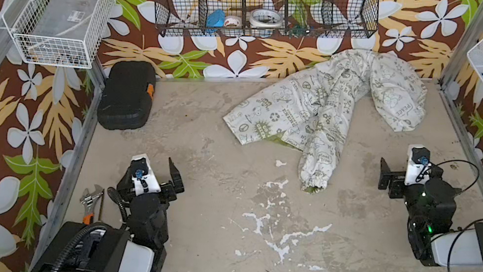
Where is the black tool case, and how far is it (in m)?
(128, 90), 1.124 m
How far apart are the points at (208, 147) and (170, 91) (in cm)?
26.9
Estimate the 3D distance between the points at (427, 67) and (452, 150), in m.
0.32
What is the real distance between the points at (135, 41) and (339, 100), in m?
0.67
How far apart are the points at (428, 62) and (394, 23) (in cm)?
23.1
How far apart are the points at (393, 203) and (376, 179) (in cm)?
7.6
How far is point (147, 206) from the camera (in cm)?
69.1
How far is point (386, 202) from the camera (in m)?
0.96
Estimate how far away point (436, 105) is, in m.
1.18
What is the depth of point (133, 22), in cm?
109.0
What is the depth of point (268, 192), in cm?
97.2
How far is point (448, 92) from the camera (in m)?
1.28
